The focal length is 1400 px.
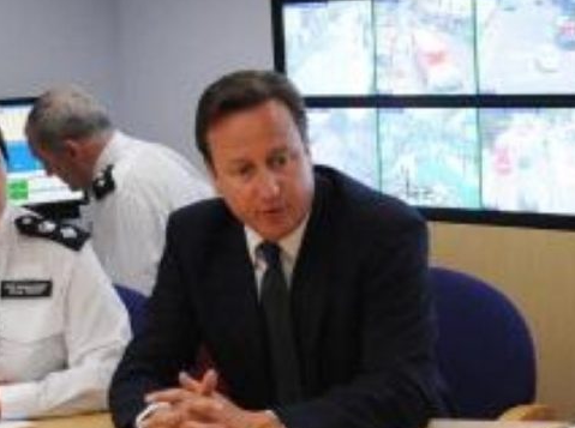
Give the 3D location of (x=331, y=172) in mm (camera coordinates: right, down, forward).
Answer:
(87, -82, 2789)

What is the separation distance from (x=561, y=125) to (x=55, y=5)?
8.04ft

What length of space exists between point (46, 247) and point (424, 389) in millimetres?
955

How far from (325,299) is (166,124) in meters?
3.55

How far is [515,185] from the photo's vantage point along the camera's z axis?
492 centimetres

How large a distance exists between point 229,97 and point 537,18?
2.39 m

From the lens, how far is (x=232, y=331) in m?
2.76

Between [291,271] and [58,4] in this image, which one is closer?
[291,271]

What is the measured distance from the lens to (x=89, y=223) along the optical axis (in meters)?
5.40

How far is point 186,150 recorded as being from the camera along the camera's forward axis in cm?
602

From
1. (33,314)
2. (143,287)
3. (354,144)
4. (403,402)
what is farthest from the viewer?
(354,144)

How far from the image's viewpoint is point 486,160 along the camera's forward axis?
501 cm

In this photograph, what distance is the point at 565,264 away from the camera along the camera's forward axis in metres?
4.63

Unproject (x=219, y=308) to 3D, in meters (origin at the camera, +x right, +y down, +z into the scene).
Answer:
(-0.14, 0.19, 2.77)

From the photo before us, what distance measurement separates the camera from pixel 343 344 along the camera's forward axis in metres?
2.70

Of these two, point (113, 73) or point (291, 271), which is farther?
point (113, 73)

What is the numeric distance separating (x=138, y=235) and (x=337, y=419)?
2.01 m

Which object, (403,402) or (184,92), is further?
(184,92)

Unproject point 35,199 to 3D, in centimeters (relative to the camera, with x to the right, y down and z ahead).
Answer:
(-104, -6, 574)

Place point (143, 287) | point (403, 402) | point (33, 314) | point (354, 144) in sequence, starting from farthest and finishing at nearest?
point (354, 144) → point (143, 287) → point (33, 314) → point (403, 402)

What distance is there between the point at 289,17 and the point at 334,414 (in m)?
3.34

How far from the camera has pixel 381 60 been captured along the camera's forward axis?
17.4 feet

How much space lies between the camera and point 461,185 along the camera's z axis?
5091 millimetres
